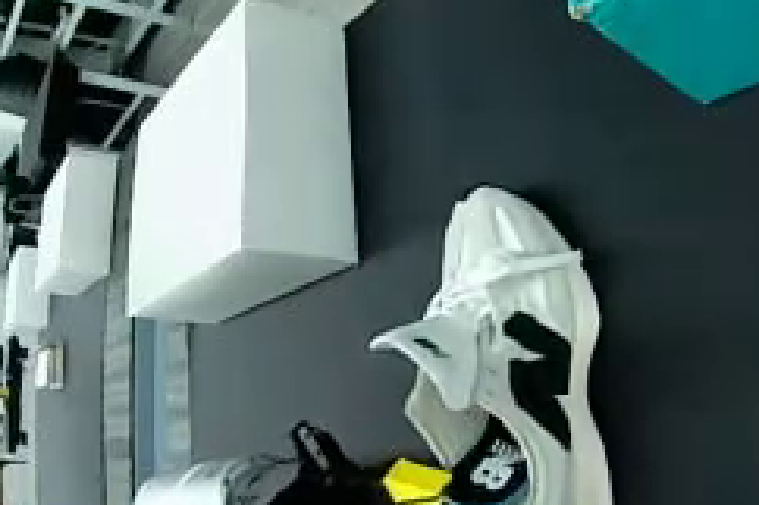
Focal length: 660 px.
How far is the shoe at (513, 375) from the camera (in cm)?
46.9
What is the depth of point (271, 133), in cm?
67.0
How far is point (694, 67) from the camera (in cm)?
34.8
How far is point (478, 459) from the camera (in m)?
0.425
